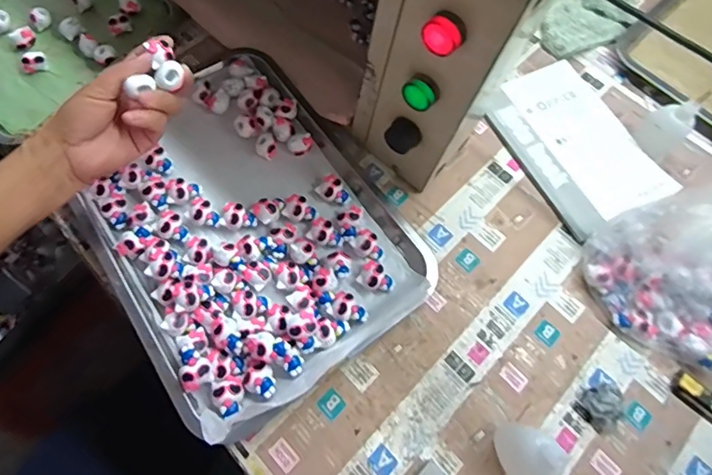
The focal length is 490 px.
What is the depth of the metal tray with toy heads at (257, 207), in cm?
48.7
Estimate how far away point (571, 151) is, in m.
0.554
